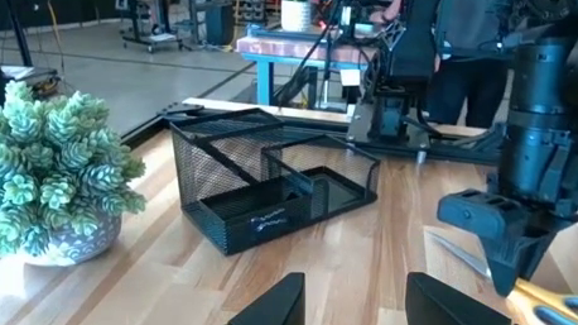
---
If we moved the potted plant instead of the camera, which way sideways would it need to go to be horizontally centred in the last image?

right

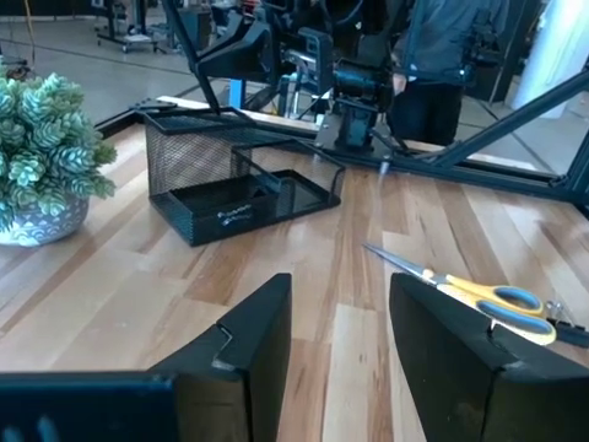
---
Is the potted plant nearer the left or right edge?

left

